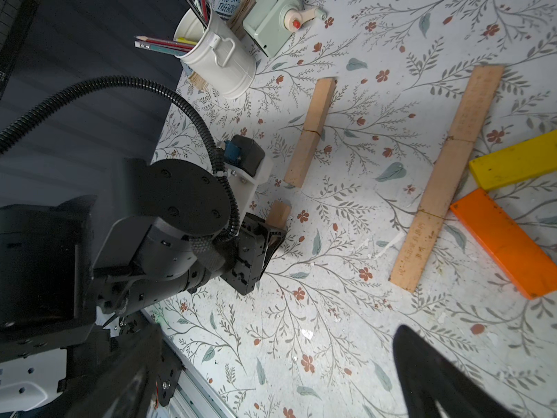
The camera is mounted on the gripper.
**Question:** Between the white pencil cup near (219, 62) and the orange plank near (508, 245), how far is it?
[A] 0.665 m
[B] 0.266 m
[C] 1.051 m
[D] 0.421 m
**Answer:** [D] 0.421 m

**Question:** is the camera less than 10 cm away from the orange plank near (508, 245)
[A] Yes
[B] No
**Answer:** [B] No

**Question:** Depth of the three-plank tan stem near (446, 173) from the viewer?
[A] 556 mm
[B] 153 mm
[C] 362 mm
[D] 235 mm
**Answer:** [D] 235 mm

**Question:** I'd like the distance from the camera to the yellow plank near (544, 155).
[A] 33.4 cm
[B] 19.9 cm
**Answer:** [B] 19.9 cm

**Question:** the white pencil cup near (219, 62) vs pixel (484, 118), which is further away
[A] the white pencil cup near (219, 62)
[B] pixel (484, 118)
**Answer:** [A] the white pencil cup near (219, 62)

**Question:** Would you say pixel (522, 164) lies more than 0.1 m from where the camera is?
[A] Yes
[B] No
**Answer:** [A] Yes

